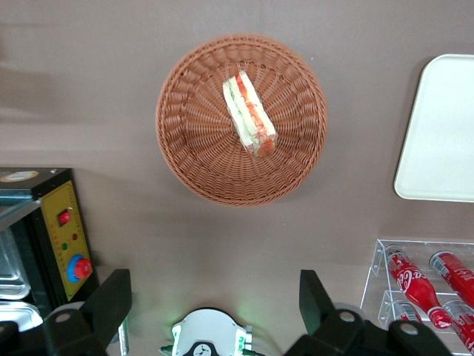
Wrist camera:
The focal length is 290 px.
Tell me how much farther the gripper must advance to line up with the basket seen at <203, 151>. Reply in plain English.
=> About 402 mm.
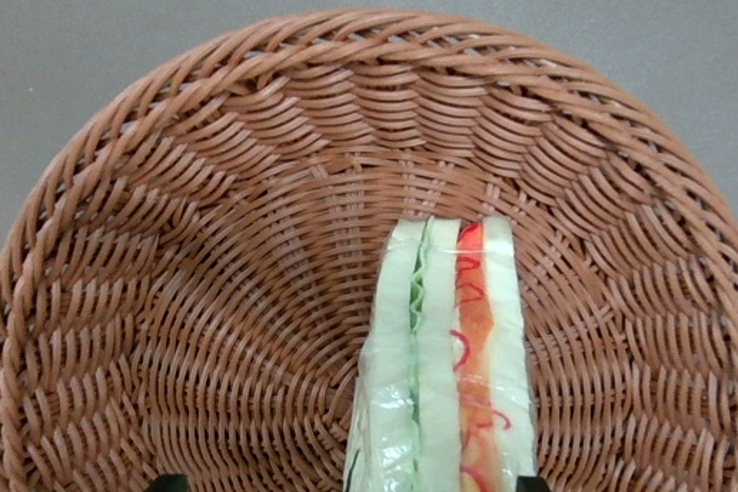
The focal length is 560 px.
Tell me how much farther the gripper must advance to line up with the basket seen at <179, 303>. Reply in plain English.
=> About 84 mm.
